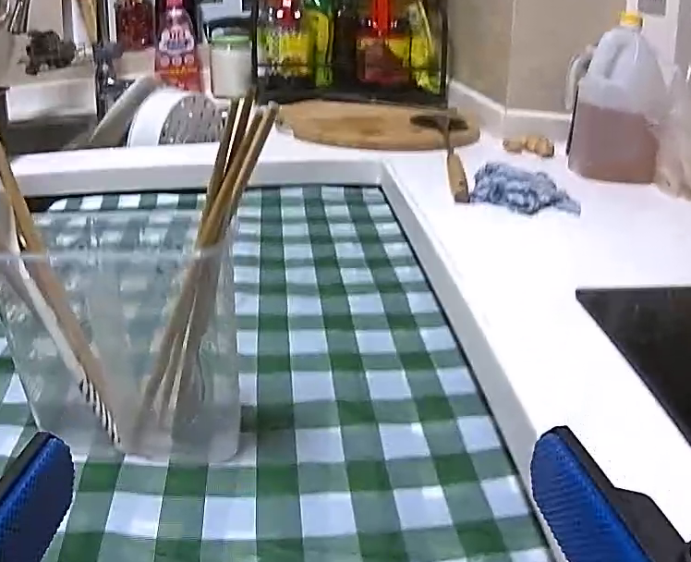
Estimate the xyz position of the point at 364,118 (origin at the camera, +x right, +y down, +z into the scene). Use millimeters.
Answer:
(35, -275, 940)

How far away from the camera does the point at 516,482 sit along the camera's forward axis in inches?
13.38

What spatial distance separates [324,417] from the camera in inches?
15.50

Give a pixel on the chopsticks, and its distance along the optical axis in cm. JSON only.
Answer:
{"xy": [223, 223], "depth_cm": 28.0}

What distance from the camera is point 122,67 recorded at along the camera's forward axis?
116.4cm

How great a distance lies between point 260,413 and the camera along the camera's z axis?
39.5 cm

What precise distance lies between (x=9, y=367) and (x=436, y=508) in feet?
1.170

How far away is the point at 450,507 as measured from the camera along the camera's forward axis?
323 mm

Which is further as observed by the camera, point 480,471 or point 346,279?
point 346,279

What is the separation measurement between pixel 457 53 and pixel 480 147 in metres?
0.331

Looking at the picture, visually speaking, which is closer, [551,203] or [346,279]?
[346,279]

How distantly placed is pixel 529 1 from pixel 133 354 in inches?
31.83

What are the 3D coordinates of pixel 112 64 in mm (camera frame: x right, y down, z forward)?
(-490, -465, 1073)

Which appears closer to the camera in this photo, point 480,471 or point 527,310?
point 480,471

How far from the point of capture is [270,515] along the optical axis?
0.314 meters

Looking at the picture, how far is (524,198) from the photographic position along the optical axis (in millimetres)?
624

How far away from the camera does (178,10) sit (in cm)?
111.6

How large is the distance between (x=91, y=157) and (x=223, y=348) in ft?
2.009
